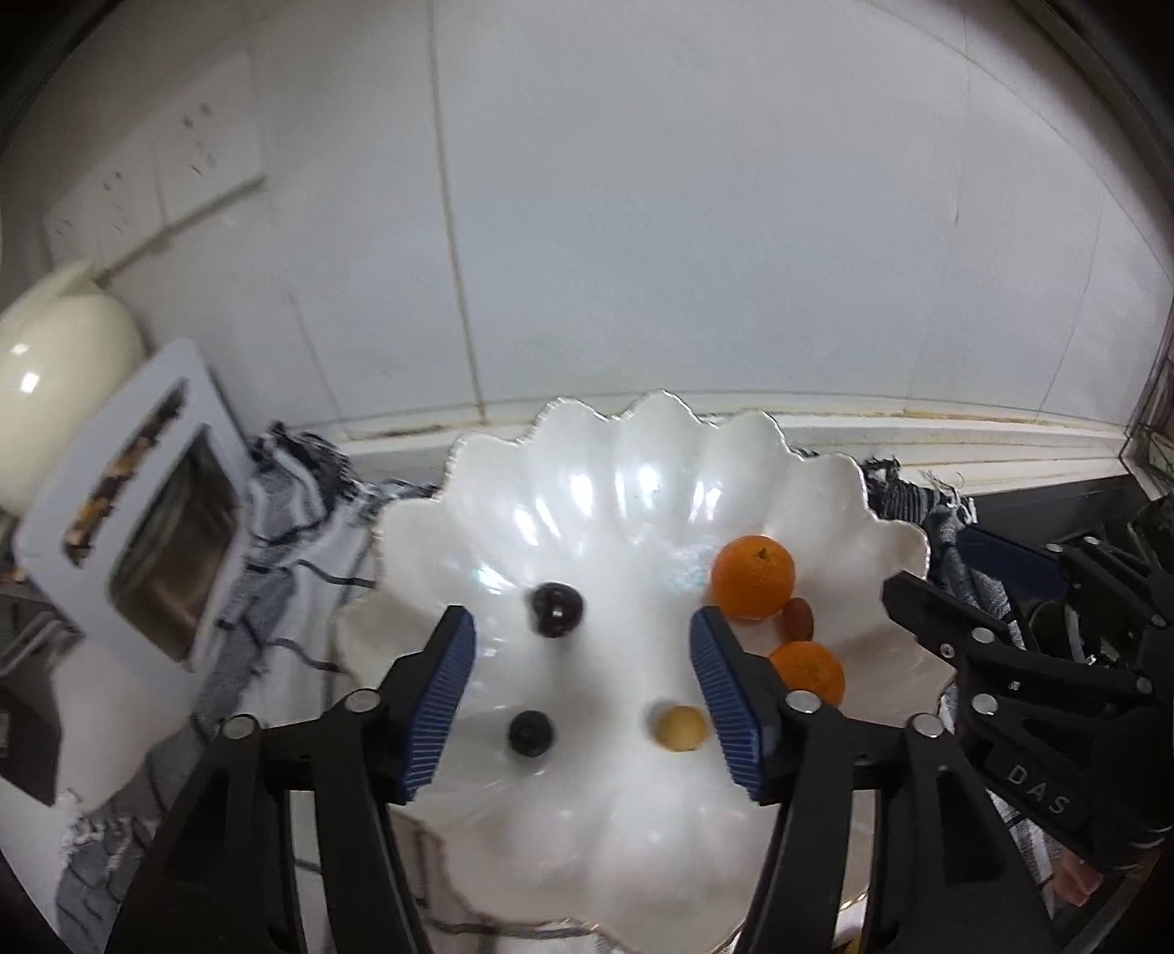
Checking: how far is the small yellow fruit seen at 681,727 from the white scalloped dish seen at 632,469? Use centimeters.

15.4 centimeters.

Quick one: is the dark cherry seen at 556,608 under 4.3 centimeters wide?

Yes.

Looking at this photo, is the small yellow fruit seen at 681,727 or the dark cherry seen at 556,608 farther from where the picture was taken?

The dark cherry.

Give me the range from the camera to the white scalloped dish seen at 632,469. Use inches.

10.9 inches.

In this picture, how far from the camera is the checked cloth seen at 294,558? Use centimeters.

24.9 centimeters.

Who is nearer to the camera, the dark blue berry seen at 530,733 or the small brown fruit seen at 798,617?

The dark blue berry.

